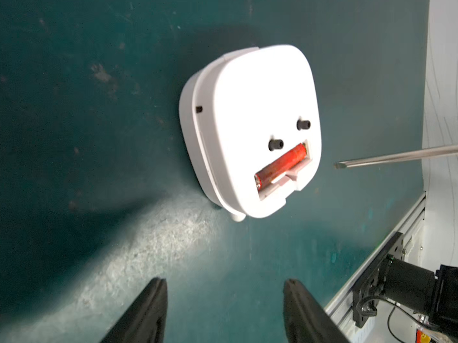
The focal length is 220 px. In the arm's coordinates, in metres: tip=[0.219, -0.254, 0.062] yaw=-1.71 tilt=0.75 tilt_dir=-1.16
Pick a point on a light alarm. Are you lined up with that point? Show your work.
Light alarm: pixel (254, 98)
Going straight down, the gripper lands at: (175, 248)
Error right in the picture ~ 0.031 m
Error up in the picture ~ 0.084 m
Picture right, in the arm's axes = (cos(yaw), sin(yaw)) = (cos(-1.71), sin(-1.71)) = (-0.139, -0.990)
Picture up, in the arm's axes = (-sin(yaw), cos(yaw)) = (0.990, -0.139)
Move = error right * picture right + error up * picture up = 0.031 * (-0.139, -0.990) + 0.084 * (0.990, -0.139) = (0.079, -0.042) m
Goal = tip + move = (0.219, -0.254) + (0.079, -0.042) = (0.298, -0.296) m
Length of the move = sqrt(0.079**2 + (-0.042)**2) = 0.089 m
Lined up (within 0.02 m)? 0.089 >= 0.02, so no
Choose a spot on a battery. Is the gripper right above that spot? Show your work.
Battery: pixel (283, 166)
Going straight down, the gripper lands at: (175, 248)
Error right in the picture ~ 0.059 m
Error up in the picture ~ 0.048 m
Picture right, in the arm's axes = (cos(yaw), sin(yaw)) = (cos(-1.71), sin(-1.71)) = (-0.139, -0.990)
Picture up, in the arm's axes = (-sin(yaw), cos(yaw)) = (0.990, -0.139)
Move = error right * picture right + error up * picture up = 0.059 * (-0.139, -0.990) + 0.048 * (0.990, -0.139) = (0.039, -0.065) m
Goal = tip + move = (0.219, -0.254) + (0.039, -0.065) = (0.258, -0.319) m
Length of the move = sqrt(0.039**2 + (-0.065)**2) = 0.076 m
Lined up (within 0.02 m)? 0.076 >= 0.02, so no
